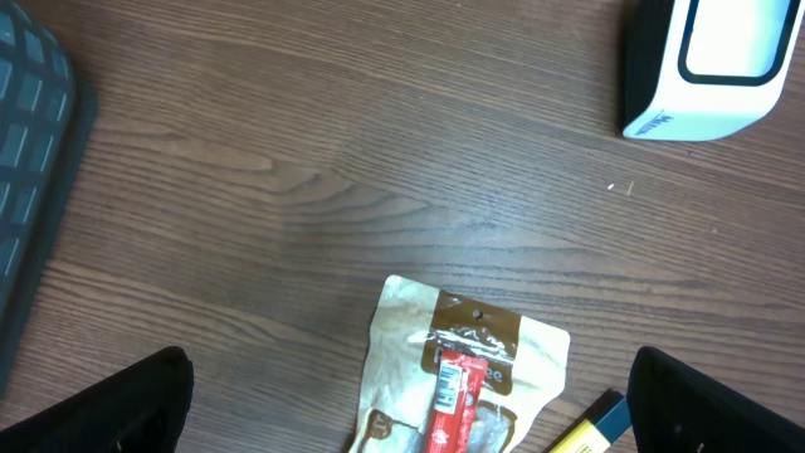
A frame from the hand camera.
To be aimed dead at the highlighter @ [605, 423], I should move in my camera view down.
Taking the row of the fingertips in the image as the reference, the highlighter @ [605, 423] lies below it.
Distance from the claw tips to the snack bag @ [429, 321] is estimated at 22.4 cm.
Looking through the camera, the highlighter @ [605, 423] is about 31.4 cm away.
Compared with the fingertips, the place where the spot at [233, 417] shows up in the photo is lower.
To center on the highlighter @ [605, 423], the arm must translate right.
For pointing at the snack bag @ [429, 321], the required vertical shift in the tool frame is down.
